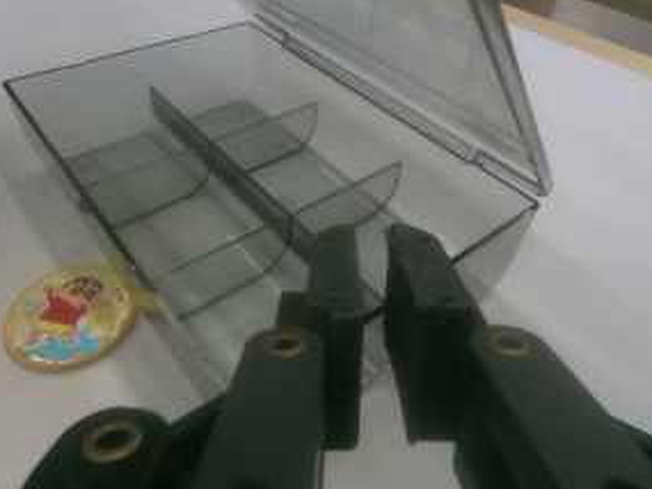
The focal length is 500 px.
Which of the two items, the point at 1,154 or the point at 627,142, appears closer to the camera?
the point at 1,154

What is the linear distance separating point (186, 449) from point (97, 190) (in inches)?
6.34

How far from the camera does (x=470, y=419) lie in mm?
73

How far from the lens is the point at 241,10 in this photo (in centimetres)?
38.4

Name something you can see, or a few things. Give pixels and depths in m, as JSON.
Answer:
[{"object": "round cartoon badge", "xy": [67, 311], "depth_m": 0.174}]

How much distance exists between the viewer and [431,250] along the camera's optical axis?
9.5 centimetres

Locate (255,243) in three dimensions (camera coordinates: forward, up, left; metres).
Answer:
(0.203, 0.001, 0.029)

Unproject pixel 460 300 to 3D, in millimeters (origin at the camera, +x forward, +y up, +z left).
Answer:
(78, -9, -21)

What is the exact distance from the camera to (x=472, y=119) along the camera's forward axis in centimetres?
18.2

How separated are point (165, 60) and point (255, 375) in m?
0.222

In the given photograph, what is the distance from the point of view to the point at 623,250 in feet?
0.739

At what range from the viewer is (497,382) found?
0.063 m

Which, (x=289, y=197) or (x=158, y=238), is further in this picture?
(x=289, y=197)

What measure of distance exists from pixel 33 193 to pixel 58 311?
8.1 cm

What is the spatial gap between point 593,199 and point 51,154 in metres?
0.244

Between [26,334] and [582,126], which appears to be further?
[582,126]

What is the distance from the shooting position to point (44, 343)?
0.166 meters

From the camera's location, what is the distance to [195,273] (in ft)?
0.645
